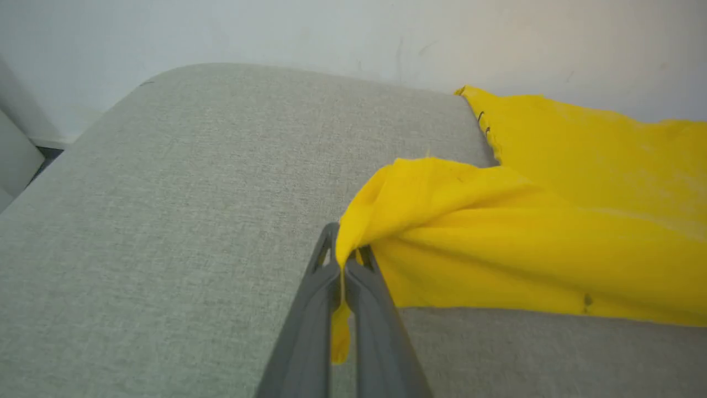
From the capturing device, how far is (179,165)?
0.19 meters

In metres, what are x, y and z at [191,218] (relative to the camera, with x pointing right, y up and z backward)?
(-0.095, -0.004, -0.158)

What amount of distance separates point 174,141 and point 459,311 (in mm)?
231

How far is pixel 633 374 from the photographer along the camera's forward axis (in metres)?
0.12

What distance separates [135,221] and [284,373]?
0.16 metres

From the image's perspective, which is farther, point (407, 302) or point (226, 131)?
point (226, 131)

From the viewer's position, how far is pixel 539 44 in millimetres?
375

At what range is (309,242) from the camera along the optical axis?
15.1 cm

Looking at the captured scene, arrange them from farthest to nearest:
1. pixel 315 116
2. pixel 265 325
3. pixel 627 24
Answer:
pixel 627 24 → pixel 315 116 → pixel 265 325

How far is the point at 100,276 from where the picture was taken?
134 mm

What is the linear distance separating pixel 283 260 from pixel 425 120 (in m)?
0.19

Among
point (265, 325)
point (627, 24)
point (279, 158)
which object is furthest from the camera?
point (627, 24)

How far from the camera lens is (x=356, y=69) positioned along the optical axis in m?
0.44

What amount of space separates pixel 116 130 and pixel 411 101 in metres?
0.27

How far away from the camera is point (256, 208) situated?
0.17 metres

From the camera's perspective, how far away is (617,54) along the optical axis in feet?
1.20

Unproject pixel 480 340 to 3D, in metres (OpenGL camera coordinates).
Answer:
(0.061, -0.061, -0.127)

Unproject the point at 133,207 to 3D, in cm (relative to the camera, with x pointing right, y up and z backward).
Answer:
(-13.5, 0.3, -16.3)

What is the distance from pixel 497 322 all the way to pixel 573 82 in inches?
18.19

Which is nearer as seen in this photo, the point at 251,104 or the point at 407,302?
the point at 407,302

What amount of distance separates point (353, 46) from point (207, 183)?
0.34 m

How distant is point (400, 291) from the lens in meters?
0.13

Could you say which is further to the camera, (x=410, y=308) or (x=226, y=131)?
(x=226, y=131)
